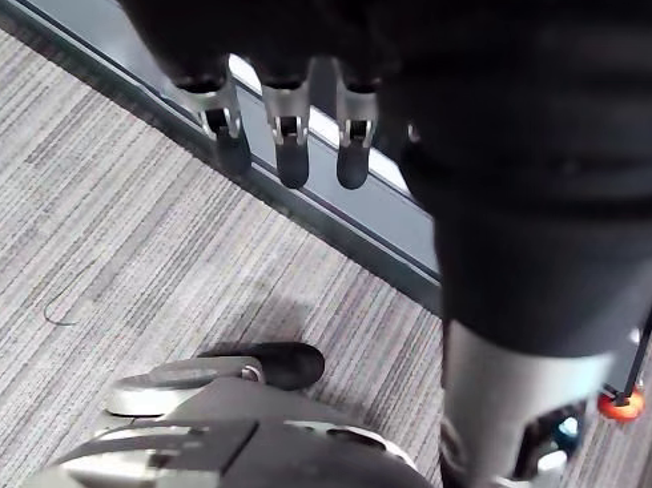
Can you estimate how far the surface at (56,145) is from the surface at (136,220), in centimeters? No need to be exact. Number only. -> 15
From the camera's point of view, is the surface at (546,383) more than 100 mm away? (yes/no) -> no
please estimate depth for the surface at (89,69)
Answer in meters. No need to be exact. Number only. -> 0.61
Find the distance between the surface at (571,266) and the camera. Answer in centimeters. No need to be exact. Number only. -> 6
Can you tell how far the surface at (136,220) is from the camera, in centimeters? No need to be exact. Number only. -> 58
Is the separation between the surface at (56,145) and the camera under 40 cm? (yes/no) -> no
